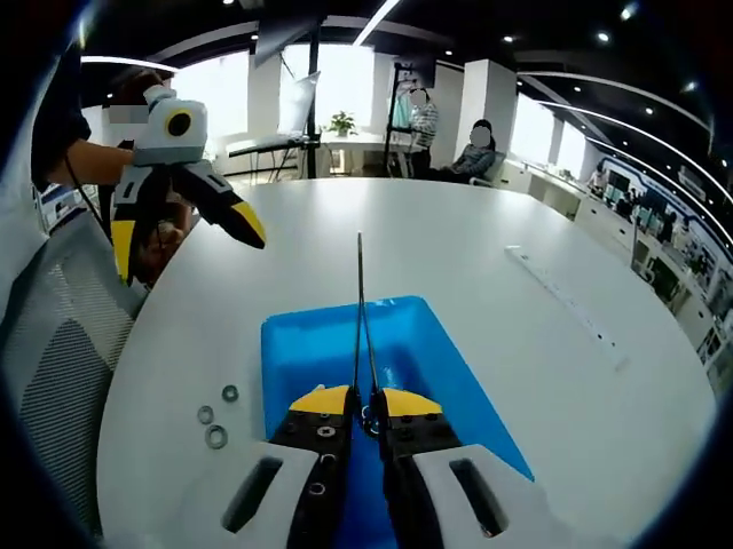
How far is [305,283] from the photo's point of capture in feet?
0.894

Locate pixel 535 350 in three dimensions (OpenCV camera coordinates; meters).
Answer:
(0.178, 0.076, 0.206)

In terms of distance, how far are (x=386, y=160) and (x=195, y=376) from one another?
1.968 m

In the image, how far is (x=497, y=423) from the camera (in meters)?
0.102

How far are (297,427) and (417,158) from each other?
8.464 ft

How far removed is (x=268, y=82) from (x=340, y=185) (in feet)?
12.518

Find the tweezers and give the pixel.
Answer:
[359,310]

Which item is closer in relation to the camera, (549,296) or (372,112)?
(549,296)

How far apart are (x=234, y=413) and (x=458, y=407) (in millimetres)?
160

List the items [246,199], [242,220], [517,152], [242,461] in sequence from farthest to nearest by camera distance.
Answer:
[517,152] → [246,199] → [242,220] → [242,461]

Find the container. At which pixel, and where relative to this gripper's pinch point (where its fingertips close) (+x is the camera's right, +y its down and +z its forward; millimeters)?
[304, 342], offset (-52, -15, 45)

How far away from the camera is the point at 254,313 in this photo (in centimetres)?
22.6

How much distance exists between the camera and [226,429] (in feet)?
0.421

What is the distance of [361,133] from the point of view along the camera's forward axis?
10.367ft

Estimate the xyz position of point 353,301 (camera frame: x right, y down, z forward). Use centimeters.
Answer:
(-1.6, 2.3, 25.5)

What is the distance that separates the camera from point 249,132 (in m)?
3.055

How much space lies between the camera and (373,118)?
10.808ft

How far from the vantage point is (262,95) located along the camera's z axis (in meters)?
2.736
